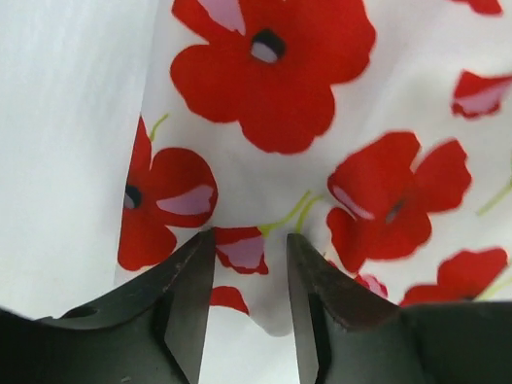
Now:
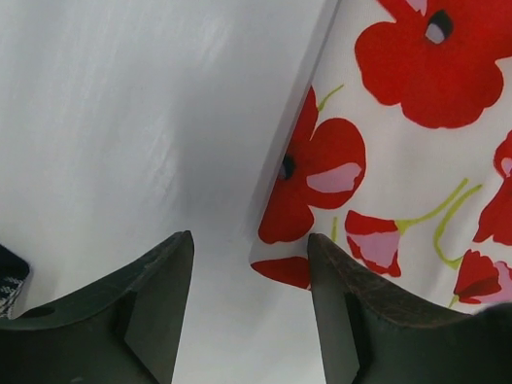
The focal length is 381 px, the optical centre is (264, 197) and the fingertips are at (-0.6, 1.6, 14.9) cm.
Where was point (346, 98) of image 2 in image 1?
[175, 126]
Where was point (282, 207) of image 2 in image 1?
[138, 234]
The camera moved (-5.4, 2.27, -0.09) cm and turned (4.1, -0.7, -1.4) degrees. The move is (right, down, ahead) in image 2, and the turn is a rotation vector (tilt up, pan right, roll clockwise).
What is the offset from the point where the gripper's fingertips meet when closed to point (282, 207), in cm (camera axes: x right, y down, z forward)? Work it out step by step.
In image 1: (138, 234)
Lens distortion: small
With the camera's turn undone = (138, 234) rotated by (-4.1, 0.7, 1.4) degrees = (141, 258)
Shift in x = 141 − 282 = -141 px
Pixels from centre = 141 − 264 = -123 px
Depth = (focal length × move right − pixels from centre × move ahead) / shift = (381 × (-5.4) − (-123) × (-0.09)) / (-141) = (-2057.4 − 11.07) / (-141) = -2068.47 / (-141) = 14.7 cm
Right of the camera = (x − centre x) × depth / focal length = (282 − 264) × 14.7 / 381 = 0.7 cm
Down from the camera = (y − centre y) × depth / focal length = (207 − 197) × 14.7 / 381 = 0.4 cm
From the fingertips = (right, down, depth) − fingertips = (0.7, 0.4, 14.7) − (-0.6, 1.6, 14.9) = (1.3, -1.2, -0.2) cm
If I closed now, would that point be between the fingertips? maybe
